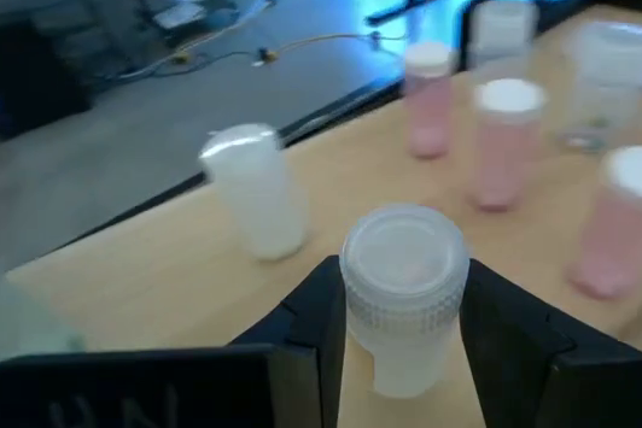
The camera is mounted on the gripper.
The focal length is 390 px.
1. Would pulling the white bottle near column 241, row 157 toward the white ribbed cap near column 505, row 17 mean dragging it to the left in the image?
no
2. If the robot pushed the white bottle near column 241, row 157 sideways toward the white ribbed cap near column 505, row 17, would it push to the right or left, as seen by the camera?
right
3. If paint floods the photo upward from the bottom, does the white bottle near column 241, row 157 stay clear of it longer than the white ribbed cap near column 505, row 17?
no
